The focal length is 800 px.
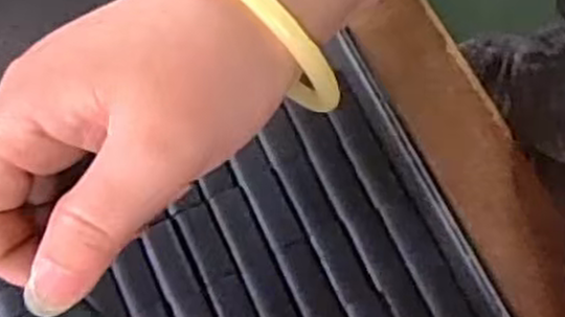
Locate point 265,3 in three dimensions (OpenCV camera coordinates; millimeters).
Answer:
(-5, -42, 212)

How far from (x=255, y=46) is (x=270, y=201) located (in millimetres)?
123

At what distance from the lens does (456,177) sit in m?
0.36

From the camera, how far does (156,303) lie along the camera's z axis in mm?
311

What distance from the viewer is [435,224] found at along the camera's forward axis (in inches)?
12.76

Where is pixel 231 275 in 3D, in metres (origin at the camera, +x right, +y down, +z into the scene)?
(-0.020, 0.046, 0.317)

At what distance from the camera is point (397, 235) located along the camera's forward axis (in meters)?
0.32

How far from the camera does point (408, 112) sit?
371 millimetres

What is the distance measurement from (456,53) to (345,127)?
0.08 metres

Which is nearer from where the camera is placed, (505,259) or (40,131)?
(40,131)

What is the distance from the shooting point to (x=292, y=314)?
315 millimetres

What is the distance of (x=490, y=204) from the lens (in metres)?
0.36

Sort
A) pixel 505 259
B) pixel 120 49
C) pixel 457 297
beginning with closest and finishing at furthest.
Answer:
pixel 120 49, pixel 457 297, pixel 505 259

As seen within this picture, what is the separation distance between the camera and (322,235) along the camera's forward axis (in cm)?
32.3

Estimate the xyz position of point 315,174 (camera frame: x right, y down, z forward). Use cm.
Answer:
(1.3, 0.6, 32.7)

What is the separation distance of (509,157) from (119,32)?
21.3 cm

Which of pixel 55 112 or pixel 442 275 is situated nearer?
pixel 55 112

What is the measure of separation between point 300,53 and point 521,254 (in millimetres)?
181

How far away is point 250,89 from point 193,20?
0.078ft

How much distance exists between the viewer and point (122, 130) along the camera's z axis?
203mm

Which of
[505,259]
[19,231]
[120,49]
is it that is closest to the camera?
[120,49]

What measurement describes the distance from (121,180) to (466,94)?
8.45 inches

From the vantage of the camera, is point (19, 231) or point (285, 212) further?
point (285, 212)
